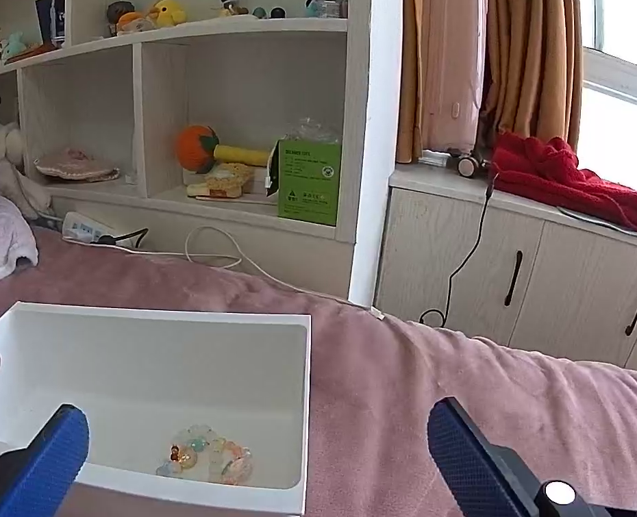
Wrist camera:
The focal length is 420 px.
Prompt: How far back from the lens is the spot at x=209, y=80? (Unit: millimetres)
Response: 733 mm

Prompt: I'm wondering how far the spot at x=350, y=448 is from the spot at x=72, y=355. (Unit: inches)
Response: 10.6 in

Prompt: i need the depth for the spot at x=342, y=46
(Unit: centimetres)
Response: 64.9 cm

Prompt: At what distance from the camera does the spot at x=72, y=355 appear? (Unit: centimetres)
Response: 34.2 cm

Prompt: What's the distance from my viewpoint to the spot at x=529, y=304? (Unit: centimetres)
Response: 88.8 cm

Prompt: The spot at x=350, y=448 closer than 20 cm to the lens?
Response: no

